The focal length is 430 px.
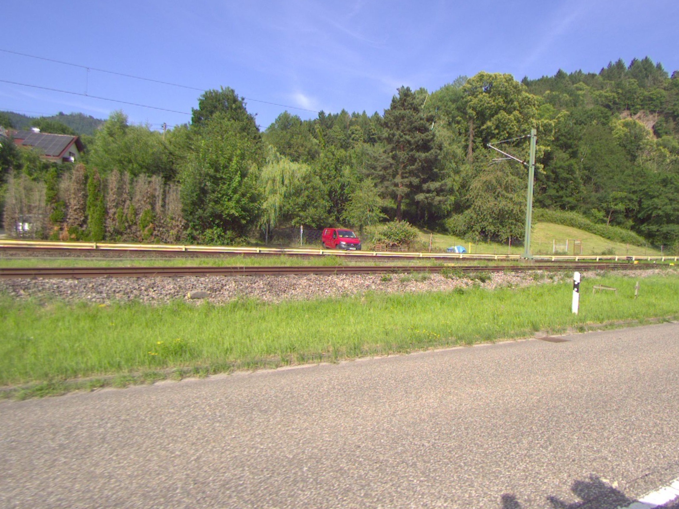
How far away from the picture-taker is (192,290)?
9.63 m

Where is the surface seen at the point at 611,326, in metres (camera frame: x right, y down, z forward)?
(6.27, 1.60, 9.58)

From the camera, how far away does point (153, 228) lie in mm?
25139

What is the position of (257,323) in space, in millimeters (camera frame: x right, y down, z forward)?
(-1549, 1260, 8139)

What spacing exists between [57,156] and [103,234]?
1767 inches

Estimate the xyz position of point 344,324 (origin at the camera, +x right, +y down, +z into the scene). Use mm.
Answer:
(88, 1249, 7934)

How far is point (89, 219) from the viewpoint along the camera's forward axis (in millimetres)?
23504

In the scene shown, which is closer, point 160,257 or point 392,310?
point 392,310

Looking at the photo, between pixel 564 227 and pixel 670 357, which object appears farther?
pixel 564 227

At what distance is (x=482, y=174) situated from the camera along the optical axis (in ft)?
176

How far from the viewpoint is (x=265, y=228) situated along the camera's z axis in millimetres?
35657

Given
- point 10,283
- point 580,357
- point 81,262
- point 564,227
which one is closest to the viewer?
point 580,357

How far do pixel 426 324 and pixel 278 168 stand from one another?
33.0 metres

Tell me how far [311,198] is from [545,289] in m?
27.9

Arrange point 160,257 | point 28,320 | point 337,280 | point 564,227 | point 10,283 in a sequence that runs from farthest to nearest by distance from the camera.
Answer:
1. point 564,227
2. point 160,257
3. point 337,280
4. point 10,283
5. point 28,320

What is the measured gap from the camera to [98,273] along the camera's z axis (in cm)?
1003

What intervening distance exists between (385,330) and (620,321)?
6.73m

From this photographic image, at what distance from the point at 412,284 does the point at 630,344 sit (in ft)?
20.2

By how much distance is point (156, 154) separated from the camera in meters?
42.7

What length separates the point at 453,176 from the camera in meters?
59.3

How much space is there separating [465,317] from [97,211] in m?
21.9

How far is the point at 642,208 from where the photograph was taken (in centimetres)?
7221

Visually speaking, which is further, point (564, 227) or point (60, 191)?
point (564, 227)
